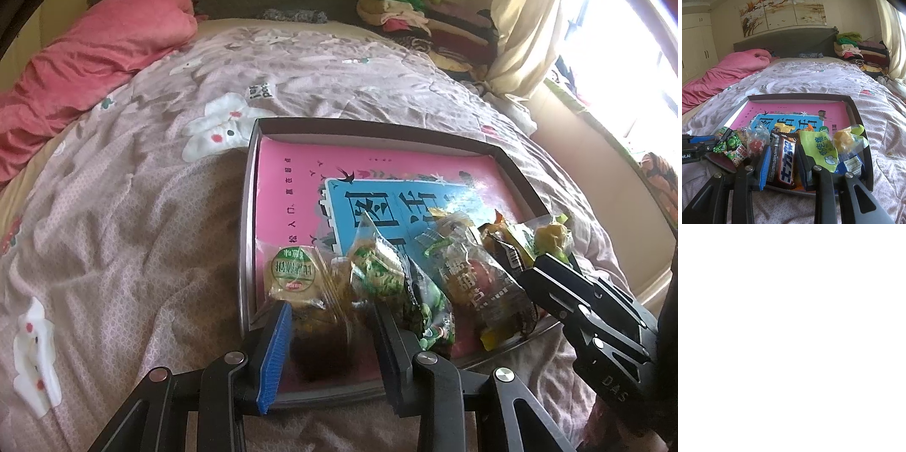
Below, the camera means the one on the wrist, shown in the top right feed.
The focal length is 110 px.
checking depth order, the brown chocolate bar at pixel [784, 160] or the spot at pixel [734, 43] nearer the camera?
brown chocolate bar at pixel [784, 160]
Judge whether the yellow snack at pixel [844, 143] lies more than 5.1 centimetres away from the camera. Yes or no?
yes
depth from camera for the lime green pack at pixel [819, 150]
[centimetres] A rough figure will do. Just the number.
12
